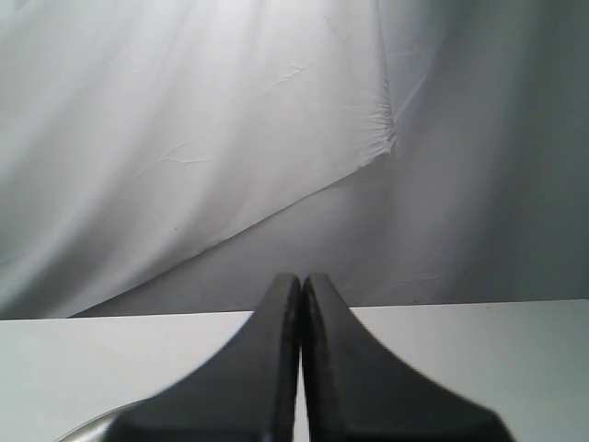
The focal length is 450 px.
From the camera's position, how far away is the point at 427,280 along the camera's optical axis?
3.415 ft

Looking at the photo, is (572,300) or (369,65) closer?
(572,300)

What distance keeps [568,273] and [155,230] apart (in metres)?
0.925

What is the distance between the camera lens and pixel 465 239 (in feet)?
3.295

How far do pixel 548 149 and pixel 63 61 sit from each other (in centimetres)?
100.1

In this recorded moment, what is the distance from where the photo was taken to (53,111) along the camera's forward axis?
3.161ft

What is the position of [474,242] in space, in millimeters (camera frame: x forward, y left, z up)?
(1004, -397, -87)

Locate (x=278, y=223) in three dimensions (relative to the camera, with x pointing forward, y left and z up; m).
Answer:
(1.018, 0.035, -0.045)

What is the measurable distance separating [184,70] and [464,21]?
546 millimetres

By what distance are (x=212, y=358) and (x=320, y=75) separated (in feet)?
2.858

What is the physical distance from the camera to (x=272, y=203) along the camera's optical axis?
100.1 centimetres

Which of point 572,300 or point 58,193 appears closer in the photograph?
point 572,300

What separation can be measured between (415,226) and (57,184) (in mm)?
799

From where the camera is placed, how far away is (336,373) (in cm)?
7.1

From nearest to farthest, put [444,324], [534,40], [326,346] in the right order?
[326,346] < [444,324] < [534,40]

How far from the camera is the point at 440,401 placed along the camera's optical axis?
0.060 metres

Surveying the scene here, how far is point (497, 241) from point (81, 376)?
0.839m

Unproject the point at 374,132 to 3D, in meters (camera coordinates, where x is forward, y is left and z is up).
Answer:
(0.925, -0.163, 0.145)

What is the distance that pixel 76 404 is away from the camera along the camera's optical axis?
0.573 m

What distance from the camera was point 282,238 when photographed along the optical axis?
103.0cm

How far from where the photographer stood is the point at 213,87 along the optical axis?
36.38 inches

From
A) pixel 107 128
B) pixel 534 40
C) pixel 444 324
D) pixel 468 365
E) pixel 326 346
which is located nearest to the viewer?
pixel 326 346

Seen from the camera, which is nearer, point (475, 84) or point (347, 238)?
point (475, 84)
